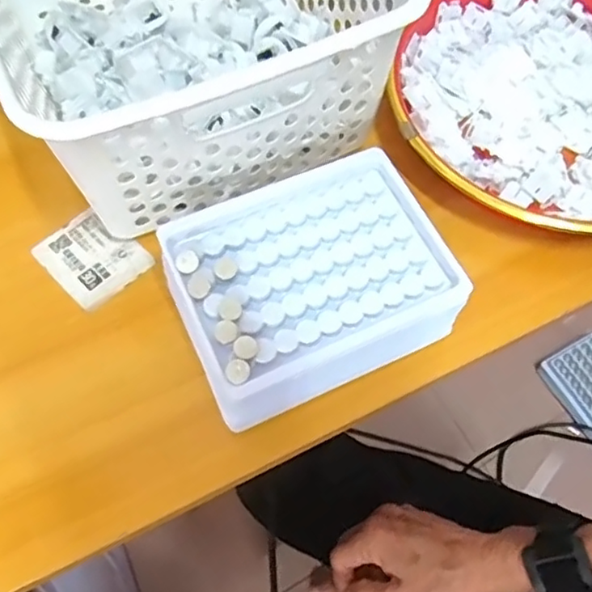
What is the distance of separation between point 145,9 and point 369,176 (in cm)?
20.2

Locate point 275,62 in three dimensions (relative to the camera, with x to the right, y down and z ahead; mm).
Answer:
(-9, -103, 270)

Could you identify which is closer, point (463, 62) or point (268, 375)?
point (268, 375)

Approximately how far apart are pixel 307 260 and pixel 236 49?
0.169m

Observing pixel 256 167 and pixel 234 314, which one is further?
pixel 256 167

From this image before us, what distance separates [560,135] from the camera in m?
0.394

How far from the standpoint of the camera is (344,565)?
421 mm

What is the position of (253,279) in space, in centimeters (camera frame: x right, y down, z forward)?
(-2.1, -0.8, 30.2)

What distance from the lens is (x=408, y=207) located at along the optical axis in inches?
12.80

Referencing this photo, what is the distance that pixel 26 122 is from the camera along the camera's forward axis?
255 mm

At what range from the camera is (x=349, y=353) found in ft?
0.973

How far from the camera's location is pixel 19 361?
328mm

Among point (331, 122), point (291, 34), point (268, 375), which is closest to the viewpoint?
point (268, 375)

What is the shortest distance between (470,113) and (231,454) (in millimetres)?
257

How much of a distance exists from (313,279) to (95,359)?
12.7 cm

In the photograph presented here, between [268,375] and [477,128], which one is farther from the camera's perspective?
[477,128]

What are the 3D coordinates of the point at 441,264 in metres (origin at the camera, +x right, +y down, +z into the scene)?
(0.074, -0.016, 0.314)

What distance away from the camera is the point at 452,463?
80.0 centimetres

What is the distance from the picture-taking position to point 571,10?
0.435m

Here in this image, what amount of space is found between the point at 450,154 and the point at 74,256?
0.236m

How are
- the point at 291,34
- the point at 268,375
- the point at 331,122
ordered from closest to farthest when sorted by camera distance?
the point at 268,375
the point at 331,122
the point at 291,34

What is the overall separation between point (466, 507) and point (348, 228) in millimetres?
277

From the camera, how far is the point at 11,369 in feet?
1.066
